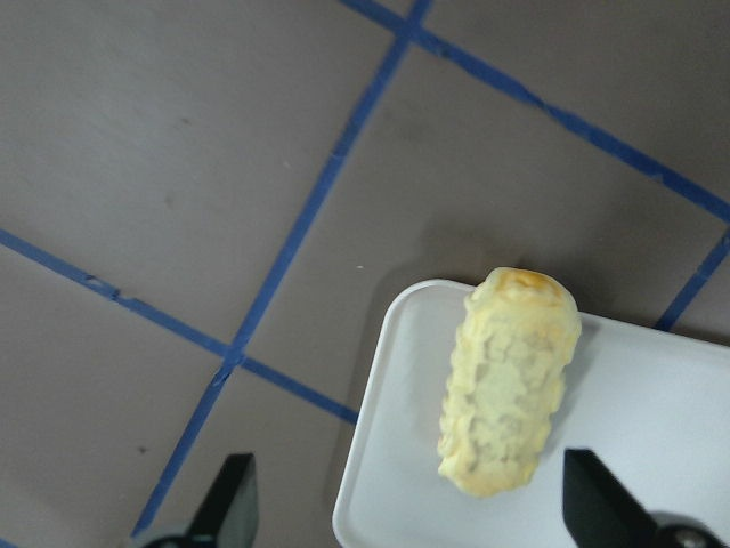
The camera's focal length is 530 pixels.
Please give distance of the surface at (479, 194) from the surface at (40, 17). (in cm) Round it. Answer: 28 cm
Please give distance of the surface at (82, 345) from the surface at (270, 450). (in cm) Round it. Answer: 15 cm
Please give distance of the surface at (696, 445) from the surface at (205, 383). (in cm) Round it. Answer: 34 cm
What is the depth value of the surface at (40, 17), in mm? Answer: 315 mm
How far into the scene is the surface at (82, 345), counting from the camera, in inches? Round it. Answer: 15 in
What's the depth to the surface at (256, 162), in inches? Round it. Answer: 13 in
